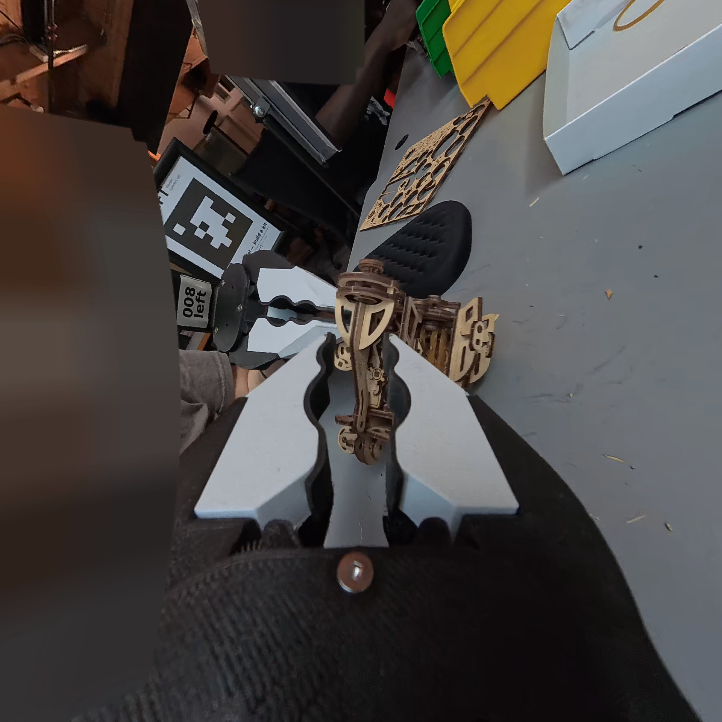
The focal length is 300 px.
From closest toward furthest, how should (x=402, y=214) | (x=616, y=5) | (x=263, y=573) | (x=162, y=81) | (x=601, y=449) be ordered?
(x=263, y=573) < (x=601, y=449) < (x=616, y=5) < (x=402, y=214) < (x=162, y=81)

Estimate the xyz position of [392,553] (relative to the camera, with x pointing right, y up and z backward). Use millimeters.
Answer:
(6, -33, -53)

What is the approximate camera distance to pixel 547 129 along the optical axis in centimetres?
21.5

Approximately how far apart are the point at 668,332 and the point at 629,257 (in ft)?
0.17

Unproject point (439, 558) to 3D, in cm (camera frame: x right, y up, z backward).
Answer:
(1.3, -3.4, -5.2)

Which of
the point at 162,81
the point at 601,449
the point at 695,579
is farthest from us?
the point at 162,81

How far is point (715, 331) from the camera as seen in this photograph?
12.3 cm

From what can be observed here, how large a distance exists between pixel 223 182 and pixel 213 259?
185mm

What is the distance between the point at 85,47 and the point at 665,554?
6.35m

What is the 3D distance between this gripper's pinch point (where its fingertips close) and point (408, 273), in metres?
0.16

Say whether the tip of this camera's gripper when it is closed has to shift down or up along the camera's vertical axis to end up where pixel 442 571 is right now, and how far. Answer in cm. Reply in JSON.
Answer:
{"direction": "down", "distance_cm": 4.8}

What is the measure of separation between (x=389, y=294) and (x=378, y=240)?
1.084ft

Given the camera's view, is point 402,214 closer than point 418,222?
No

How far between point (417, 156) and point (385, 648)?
0.56 meters

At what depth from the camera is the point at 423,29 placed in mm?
468

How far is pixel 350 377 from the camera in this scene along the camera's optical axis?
1.063 ft

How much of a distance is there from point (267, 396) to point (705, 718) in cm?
15.6

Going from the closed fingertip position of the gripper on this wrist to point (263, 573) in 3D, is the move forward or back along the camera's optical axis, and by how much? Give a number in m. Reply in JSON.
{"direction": "back", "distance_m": 0.103}

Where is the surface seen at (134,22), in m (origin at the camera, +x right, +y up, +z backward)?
(-2.859, 4.269, -3.823)

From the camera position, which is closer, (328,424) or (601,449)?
(601,449)

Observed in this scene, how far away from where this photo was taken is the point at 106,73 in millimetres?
4223

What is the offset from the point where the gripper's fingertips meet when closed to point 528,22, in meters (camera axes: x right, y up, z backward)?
(0.156, 0.298, -0.125)

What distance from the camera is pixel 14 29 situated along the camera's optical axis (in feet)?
10.17

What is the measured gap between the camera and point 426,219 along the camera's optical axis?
314mm

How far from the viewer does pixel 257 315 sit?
24.1 centimetres

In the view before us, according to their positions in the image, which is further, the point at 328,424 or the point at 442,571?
the point at 328,424

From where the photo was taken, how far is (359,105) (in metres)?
0.74
